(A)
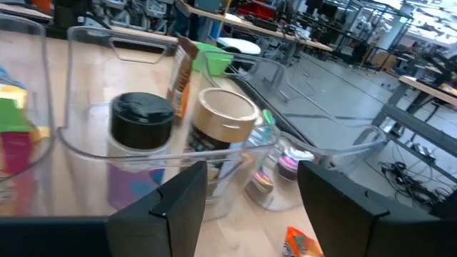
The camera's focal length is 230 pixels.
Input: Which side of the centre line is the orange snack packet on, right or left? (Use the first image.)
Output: right
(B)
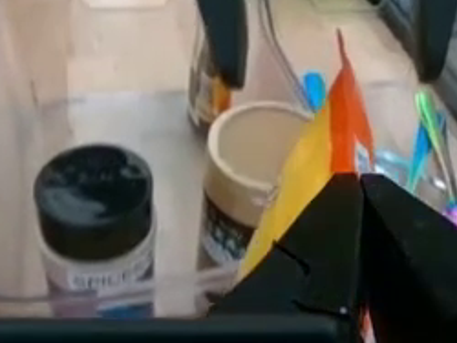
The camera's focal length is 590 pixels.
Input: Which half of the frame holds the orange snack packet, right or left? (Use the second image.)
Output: right
